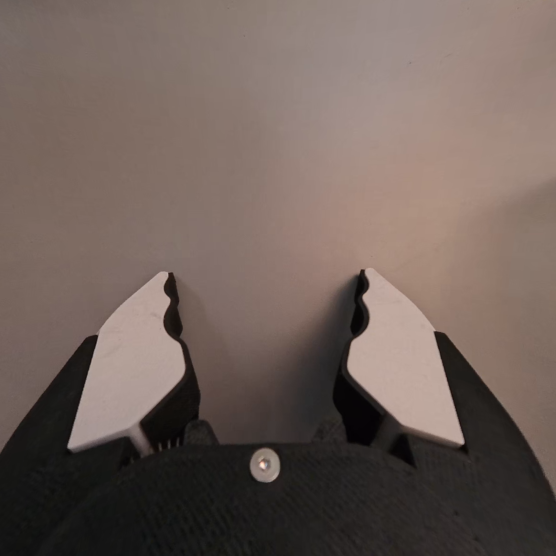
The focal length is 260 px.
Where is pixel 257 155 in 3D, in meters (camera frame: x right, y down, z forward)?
(-0.013, -0.075, 0.161)

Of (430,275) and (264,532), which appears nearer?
(264,532)

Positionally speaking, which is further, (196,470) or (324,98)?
(324,98)

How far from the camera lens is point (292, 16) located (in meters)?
0.19

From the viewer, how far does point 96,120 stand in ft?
0.54

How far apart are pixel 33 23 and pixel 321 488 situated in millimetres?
309

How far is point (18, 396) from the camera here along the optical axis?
0.407 feet

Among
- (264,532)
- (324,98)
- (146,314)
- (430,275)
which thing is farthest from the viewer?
(324,98)

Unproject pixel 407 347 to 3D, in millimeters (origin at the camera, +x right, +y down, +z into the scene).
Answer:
(40, 22, 82)

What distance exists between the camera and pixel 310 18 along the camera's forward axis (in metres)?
0.19

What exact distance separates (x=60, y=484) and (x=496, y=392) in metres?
0.17

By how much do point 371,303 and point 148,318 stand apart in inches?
3.24

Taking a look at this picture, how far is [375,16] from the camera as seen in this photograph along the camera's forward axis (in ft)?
0.62

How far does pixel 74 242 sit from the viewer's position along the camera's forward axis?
144mm

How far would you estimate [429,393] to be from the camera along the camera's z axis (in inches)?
2.67

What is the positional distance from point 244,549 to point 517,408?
15.6cm

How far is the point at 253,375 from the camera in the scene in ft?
0.43

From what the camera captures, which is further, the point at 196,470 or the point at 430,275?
the point at 430,275

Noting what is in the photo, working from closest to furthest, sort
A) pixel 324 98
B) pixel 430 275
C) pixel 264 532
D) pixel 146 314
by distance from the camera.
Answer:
pixel 264 532
pixel 146 314
pixel 430 275
pixel 324 98

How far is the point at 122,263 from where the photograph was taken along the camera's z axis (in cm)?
14.2

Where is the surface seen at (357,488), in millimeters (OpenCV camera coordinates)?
(14, 38, 47)

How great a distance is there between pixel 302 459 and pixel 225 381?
8.8 cm

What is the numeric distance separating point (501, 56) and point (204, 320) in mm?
260
